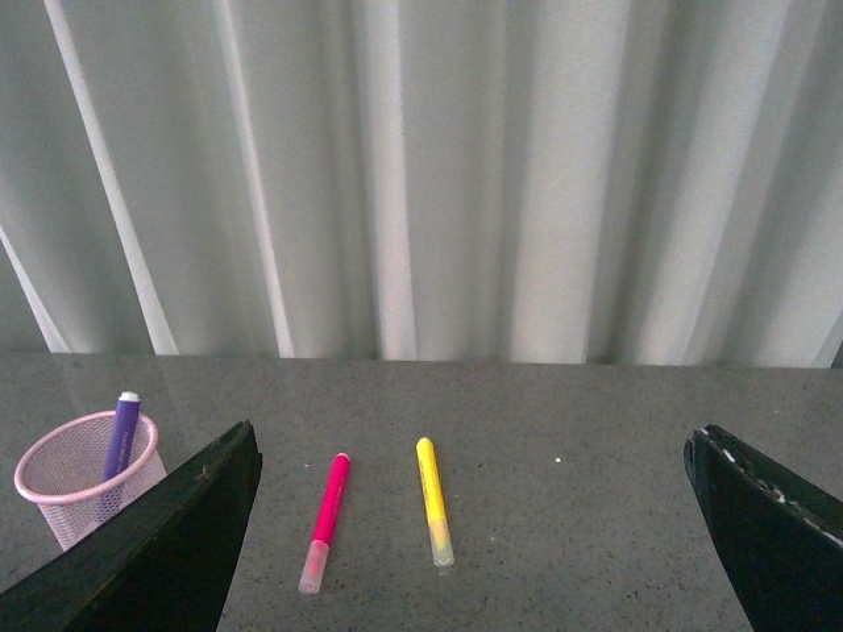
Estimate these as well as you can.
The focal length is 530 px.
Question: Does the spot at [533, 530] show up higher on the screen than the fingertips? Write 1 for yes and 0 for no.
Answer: 0

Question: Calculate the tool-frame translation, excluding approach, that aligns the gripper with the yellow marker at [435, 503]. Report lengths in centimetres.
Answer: right by 0.2 centimetres and down by 28.0 centimetres

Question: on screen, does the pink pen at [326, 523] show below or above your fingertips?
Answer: below

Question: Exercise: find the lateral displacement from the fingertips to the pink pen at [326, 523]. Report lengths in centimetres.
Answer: left by 8.7 centimetres

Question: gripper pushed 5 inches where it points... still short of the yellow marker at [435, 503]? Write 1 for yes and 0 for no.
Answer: 1

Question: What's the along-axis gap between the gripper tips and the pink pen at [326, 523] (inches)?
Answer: about 8.2 inches

